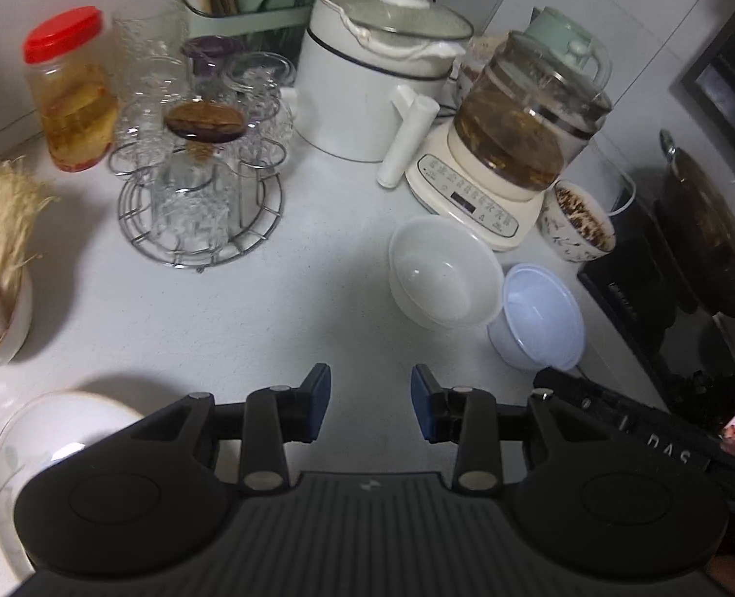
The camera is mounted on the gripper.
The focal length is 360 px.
The spot at pixel x=280, y=468 appears at a camera distance of 7 centimetres.
Of the pair the spot at pixel x=127, y=350 and the spot at pixel x=218, y=251, the one farther out is the spot at pixel x=218, y=251.
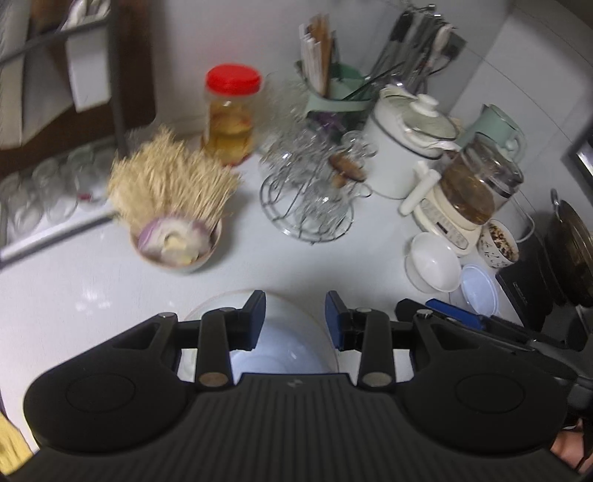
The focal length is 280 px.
The spot at pixel x=244, y=391 appears at a camera distance of 6 centimetres.
Of the pair the spot at pixel x=174, y=136 and the spot at pixel x=76, y=178, the one farther out is the spot at pixel x=174, y=136.
